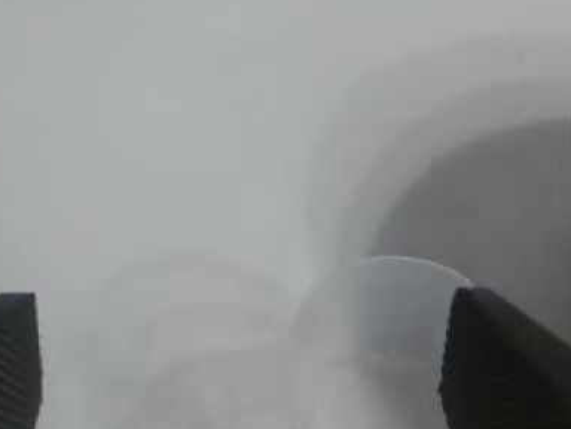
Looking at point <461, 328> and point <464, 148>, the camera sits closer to point <461, 328>.
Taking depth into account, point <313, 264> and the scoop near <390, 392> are 2.4 inches apart.
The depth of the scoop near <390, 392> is 12.0 inches.
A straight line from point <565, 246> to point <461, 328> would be 9.3 inches long.
